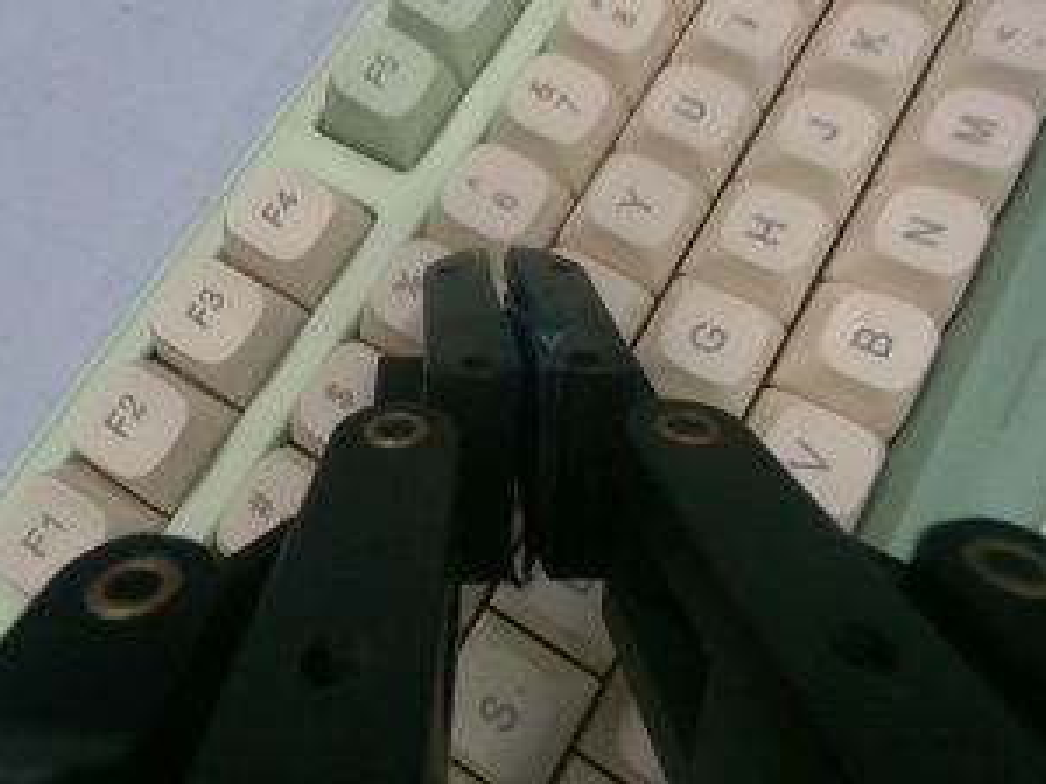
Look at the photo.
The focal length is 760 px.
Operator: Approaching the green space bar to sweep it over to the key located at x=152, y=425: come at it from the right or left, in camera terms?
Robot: right
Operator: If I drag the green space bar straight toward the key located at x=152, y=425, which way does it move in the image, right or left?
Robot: left
